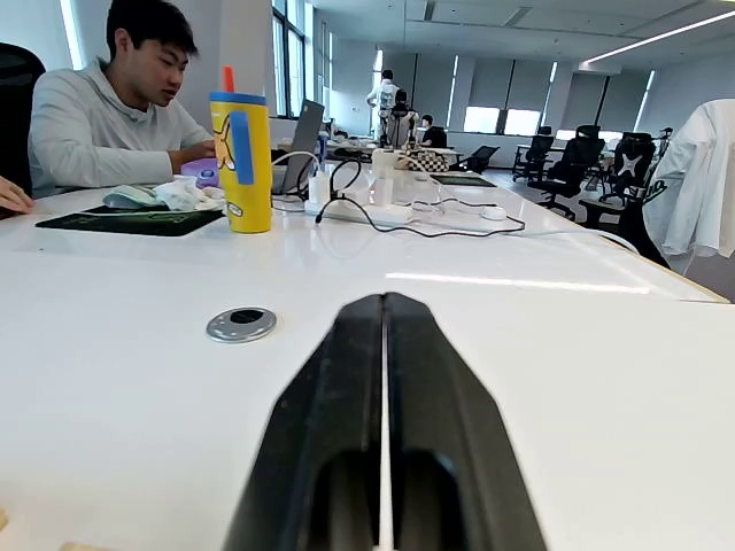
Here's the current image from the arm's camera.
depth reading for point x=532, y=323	34.5 centimeters
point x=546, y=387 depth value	25.6 centimeters
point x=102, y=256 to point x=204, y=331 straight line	26.5 centimeters
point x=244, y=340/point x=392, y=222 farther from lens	Point x=392, y=222
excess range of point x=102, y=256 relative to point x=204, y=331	15.0 centimeters
